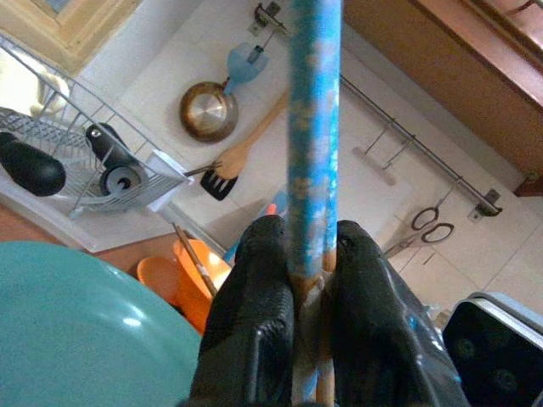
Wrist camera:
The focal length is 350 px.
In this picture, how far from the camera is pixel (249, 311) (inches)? 2.3 in
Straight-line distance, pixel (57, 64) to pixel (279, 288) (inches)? 27.7 in
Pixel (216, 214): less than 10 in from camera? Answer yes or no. No
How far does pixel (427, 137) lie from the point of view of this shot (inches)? 32.3 in
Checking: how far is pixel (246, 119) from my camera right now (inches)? 32.0 in
